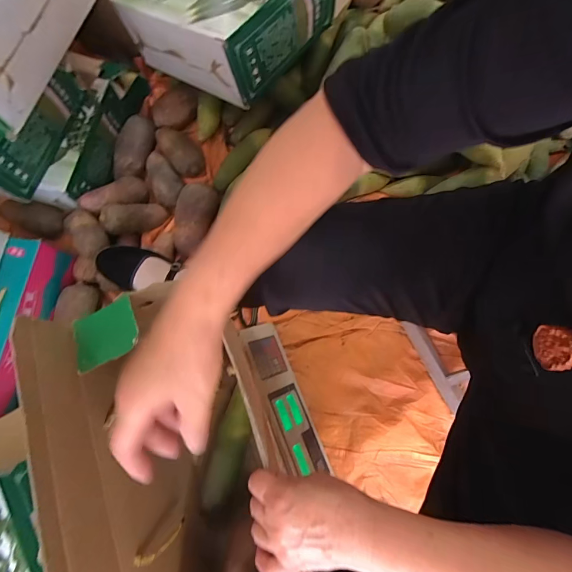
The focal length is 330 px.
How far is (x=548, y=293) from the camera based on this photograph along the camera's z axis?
264 mm

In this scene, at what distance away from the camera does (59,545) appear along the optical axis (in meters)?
0.24

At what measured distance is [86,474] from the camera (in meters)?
0.30

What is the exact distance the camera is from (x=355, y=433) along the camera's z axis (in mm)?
646

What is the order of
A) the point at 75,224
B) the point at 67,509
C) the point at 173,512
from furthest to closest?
the point at 75,224, the point at 173,512, the point at 67,509

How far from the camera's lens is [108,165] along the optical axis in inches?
29.63

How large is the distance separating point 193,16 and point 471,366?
0.72 m

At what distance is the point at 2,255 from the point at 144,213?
0.26 m

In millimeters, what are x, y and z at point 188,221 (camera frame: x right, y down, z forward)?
(-213, -140, 718)

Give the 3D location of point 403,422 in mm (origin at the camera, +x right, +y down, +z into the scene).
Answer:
(229, 266, 642)

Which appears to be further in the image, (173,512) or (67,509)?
(173,512)

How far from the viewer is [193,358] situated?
22.7cm

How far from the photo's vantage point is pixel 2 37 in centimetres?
46.7

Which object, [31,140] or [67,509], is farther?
[31,140]

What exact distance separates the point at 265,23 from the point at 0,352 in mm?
745

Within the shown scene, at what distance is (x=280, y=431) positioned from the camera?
595 millimetres

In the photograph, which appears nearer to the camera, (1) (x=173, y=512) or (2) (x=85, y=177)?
(1) (x=173, y=512)

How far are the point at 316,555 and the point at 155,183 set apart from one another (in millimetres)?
732

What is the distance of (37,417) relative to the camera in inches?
10.51

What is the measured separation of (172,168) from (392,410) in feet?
2.32

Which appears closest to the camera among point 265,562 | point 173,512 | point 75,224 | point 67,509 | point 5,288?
point 67,509

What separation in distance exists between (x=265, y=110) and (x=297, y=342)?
0.58 meters

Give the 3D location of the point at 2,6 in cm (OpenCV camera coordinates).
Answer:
(-39.4, -38.9, 46.0)
